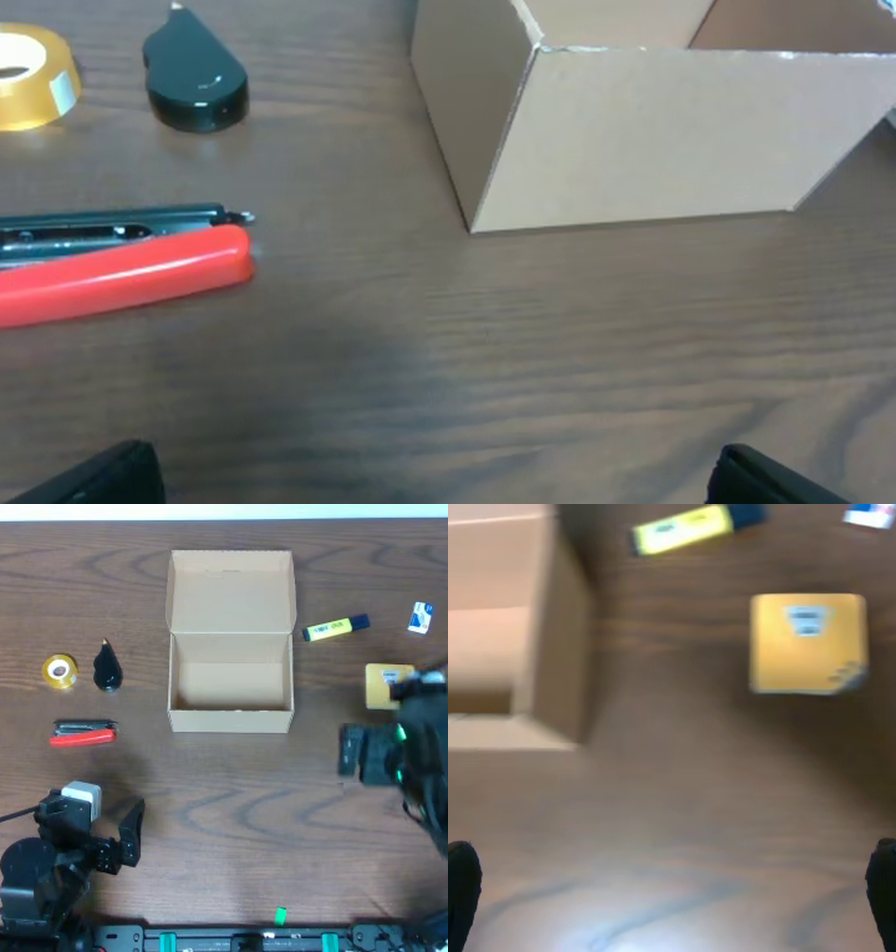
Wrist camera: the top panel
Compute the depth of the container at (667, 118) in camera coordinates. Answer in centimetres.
Approx. 24.0 centimetres
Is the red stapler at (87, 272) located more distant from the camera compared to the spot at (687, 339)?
Nope
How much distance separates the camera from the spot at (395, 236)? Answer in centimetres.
Approx. 26.8 centimetres
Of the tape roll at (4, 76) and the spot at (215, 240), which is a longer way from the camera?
The tape roll at (4, 76)
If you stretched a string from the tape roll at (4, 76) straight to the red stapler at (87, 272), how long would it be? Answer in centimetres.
Approx. 13.0 centimetres
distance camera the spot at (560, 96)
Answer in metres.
Approx. 0.216 metres
